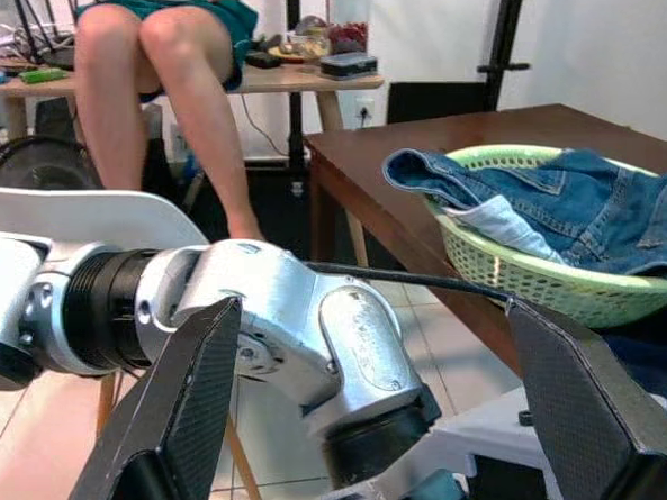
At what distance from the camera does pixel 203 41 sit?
2.876ft

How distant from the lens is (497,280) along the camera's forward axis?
1.336 ft

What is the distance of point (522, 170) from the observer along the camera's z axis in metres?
0.47

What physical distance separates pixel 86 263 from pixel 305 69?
1.07 m

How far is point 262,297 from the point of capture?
0.640 feet

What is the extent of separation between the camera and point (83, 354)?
0.21 metres

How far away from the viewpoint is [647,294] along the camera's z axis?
0.35 meters

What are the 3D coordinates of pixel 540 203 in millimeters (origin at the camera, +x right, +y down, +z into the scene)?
(206, -46, 451)

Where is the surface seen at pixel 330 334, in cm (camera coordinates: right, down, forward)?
(-0.2, 3.9, 21.1)

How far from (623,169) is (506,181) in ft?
0.42

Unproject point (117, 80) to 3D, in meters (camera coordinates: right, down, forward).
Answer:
(-0.418, -0.329, 0.882)

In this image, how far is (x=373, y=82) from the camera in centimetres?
110.7

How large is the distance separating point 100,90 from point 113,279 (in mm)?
820

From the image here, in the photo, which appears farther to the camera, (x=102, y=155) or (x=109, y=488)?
(x=102, y=155)

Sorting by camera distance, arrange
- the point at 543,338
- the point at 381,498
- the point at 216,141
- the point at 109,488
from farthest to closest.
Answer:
the point at 216,141 > the point at 381,498 > the point at 543,338 > the point at 109,488

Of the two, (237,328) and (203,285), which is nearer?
(237,328)

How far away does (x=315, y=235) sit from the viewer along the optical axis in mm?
934

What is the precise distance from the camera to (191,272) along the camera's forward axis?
0.21m

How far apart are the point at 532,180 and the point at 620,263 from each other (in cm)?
13.3

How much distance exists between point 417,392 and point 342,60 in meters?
1.03

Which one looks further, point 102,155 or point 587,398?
point 102,155

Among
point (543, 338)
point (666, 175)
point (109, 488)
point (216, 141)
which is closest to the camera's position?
point (109, 488)

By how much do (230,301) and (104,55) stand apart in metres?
0.94
